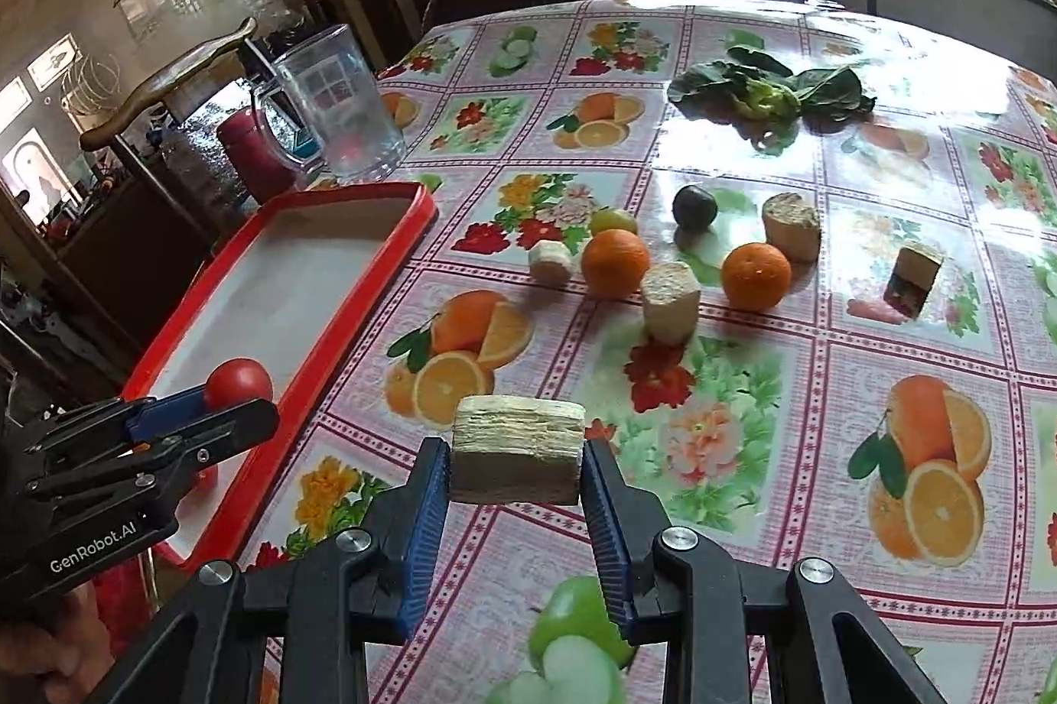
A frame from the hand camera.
If a torch held at the camera lights two identical objects, which ends up lit more weakly, the beige cut chunk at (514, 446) or the red tomato at (238, 381)? Format: JSON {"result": "the red tomato"}
To widen the gap between the red tomato at (238, 381) and the beige cut chunk by nudging only the beige cut chunk, which side of the beige cut chunk do you touch, left or right, in the camera's view? Format: JSON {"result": "left"}
Hit the red tomato at (238, 381) sideways toward the nearest side edge of the frame. Which way is that, left or right? Format: JSON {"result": "left"}
In 'the red tomato at (238, 381) is ___ the camera than the beige cut chunk', which phrase, farther from or closer to, would make the sentence right? Format: JSON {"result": "farther from"}
Relative to the red-rimmed tray at (297, 281), is steering to the left a move away from or toward it? Format: JSON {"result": "toward"}
